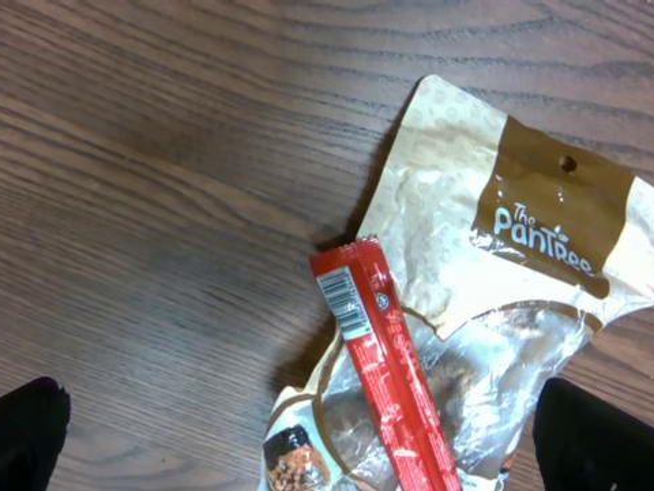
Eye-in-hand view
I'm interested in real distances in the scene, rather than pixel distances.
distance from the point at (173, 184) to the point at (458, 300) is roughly 0.143 metres
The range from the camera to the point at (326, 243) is 0.218 metres.
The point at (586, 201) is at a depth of 0.206 metres.
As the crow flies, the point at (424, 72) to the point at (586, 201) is 0.093 metres.
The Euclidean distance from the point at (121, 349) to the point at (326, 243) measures 0.123 metres.
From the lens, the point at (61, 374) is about 0.229 metres away.
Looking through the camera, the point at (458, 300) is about 0.207 metres away.
